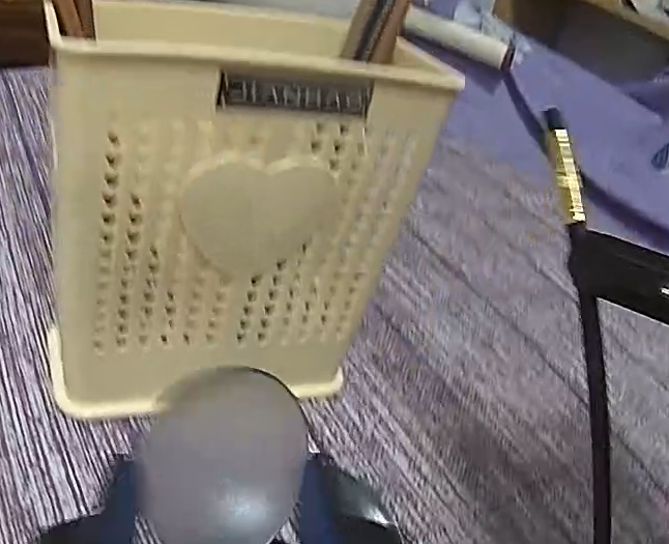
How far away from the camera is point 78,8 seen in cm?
19.9

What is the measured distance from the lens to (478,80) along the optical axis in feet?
2.732

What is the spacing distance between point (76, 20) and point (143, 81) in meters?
0.054

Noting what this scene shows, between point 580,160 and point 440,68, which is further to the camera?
point 580,160

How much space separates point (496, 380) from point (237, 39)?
220 mm

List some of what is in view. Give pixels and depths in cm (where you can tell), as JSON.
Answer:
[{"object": "grey spoon", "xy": [223, 468]}, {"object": "cream perforated utensil holder", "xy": [233, 220], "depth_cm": 21.3}]

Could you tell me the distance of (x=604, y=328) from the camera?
0.422 meters

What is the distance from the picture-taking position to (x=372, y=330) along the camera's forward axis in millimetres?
347

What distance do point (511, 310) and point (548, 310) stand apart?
3.5 centimetres

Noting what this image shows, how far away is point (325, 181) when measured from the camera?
220 mm

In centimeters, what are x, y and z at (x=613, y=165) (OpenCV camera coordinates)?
(37.9, -14.4, 79.2)

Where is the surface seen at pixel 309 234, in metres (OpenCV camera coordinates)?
(-0.009, -0.014, 0.232)

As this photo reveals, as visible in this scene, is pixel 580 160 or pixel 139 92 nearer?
pixel 139 92

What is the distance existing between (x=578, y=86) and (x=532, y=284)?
55.1 centimetres

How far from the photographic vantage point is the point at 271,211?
0.218 meters

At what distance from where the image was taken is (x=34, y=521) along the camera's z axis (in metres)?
0.195

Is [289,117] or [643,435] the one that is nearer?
[289,117]

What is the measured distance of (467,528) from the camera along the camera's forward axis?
25.0cm
